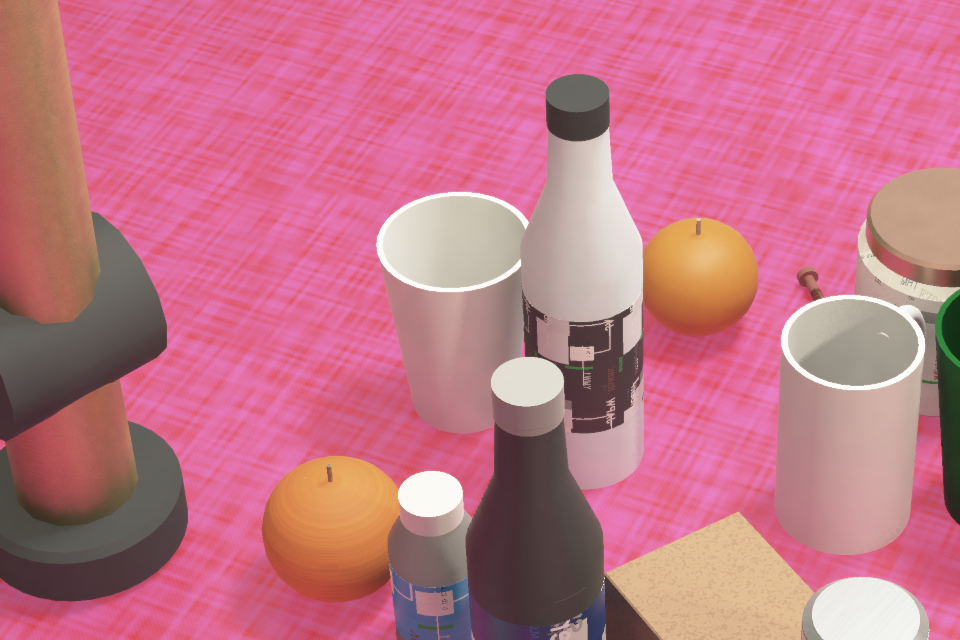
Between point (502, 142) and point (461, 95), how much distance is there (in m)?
0.055

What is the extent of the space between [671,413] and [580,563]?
0.939 feet

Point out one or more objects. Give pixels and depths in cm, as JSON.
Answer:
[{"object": "mug", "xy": [848, 428], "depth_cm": 125.7}, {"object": "cup", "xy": [454, 320], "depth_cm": 132.7}]

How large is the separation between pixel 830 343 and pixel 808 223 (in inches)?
8.42

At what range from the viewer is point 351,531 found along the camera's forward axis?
126.2 cm

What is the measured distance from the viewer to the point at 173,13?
1.698 m

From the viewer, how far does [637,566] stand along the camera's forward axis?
1.201 meters

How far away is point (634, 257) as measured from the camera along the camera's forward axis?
127.5cm

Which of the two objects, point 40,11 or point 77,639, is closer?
point 40,11

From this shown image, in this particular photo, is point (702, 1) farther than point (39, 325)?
Yes

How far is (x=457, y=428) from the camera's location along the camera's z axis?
4.559ft

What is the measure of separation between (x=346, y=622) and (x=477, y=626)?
0.153 metres

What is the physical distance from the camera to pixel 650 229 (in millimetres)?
1512

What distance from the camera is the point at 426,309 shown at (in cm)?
132.5

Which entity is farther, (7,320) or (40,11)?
(7,320)

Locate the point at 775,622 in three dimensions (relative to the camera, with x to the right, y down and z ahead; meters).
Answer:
(0.131, 0.135, 1.172)

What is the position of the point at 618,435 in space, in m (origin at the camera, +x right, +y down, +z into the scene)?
(0.070, 0.059, 1.338)

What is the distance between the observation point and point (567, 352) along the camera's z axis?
1296 mm
